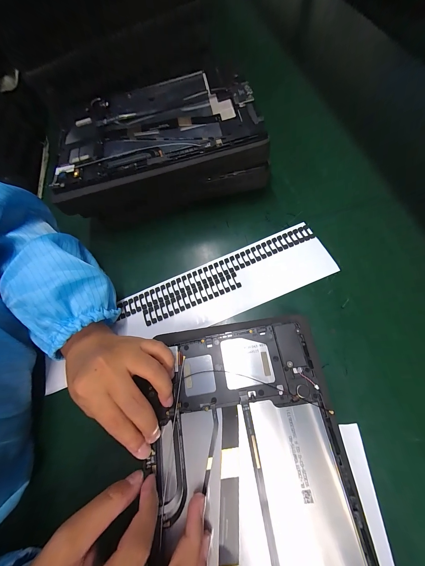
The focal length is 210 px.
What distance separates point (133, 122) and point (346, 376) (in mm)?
360

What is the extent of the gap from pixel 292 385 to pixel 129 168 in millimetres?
265

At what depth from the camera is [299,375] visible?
179 mm

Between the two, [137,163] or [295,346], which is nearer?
[295,346]

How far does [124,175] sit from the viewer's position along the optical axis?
231 mm

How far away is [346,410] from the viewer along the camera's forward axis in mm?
188

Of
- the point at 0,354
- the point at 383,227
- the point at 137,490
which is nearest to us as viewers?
the point at 137,490

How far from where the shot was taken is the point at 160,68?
0.295 m

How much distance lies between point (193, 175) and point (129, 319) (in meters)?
0.179

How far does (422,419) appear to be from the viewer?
0.604 ft

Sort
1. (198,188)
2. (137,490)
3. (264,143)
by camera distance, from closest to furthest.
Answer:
(137,490)
(264,143)
(198,188)

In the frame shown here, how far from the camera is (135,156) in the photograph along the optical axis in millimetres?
232

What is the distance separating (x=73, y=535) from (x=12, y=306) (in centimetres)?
17.6

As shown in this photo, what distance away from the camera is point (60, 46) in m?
0.237

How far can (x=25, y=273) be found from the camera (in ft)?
0.636

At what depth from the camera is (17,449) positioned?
0.190 meters

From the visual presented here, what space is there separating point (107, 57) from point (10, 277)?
0.315 m

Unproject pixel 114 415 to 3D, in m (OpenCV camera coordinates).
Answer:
(-0.074, 0.100, 0.161)

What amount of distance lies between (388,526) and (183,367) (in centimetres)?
18.4

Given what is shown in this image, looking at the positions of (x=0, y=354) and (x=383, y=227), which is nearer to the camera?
(x=0, y=354)

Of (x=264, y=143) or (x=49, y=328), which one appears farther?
(x=264, y=143)

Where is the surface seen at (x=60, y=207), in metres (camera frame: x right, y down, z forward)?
(-0.173, -0.086, 0.243)

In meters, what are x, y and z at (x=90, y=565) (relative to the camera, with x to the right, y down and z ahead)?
(-0.072, 0.167, 0.127)
